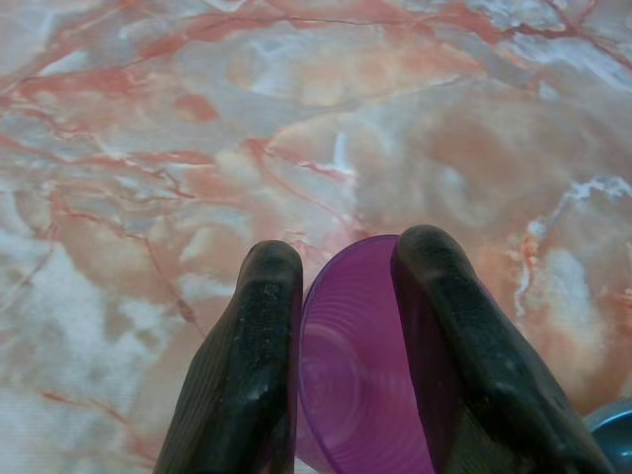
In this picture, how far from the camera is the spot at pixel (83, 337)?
17.6cm or so.
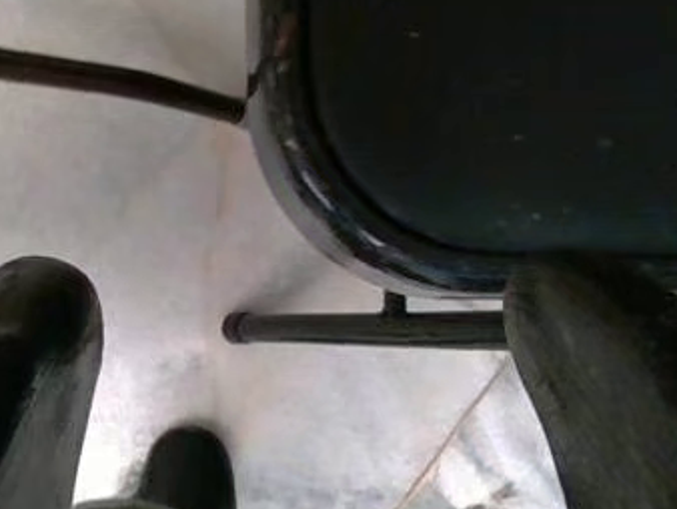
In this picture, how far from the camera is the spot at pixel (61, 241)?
62.9cm or so.
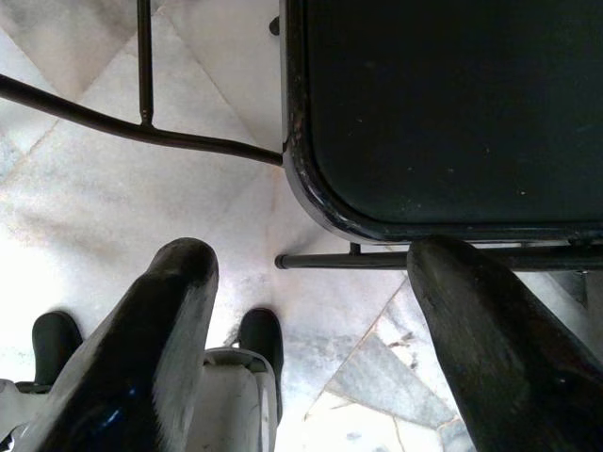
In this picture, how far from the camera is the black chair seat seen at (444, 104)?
25.3cm or so.
